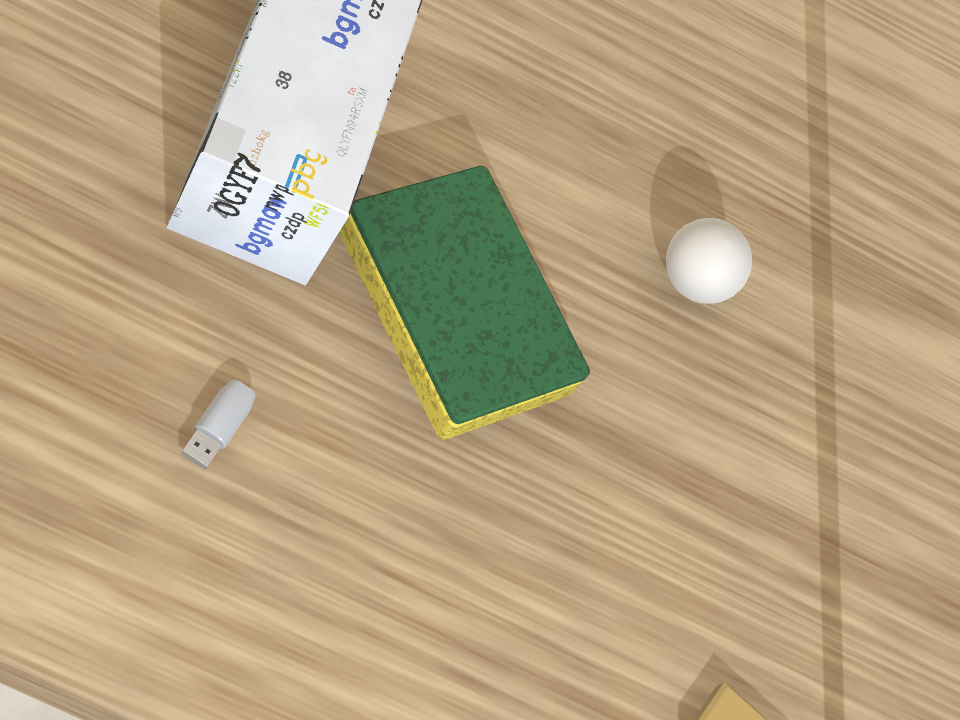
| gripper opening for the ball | 3.8 cm |
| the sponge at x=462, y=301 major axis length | 11.1 cm |
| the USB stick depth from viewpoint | 78.1 cm |
